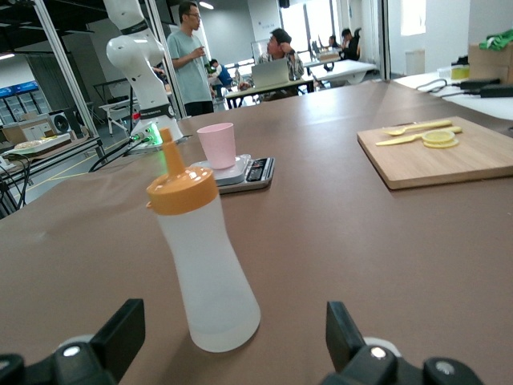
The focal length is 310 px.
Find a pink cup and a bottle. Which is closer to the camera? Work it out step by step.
Pink cup: at (216, 136), depth ≈ 61.6 cm
Bottle: at (220, 301), depth ≈ 26.3 cm
Comparison: 26.3 < 61.6
Closer to the camera: bottle
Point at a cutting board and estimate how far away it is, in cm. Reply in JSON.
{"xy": [483, 152], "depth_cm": 52.1}
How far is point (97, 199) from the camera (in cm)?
76.2
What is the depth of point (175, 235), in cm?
23.9
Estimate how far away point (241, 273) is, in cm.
28.3
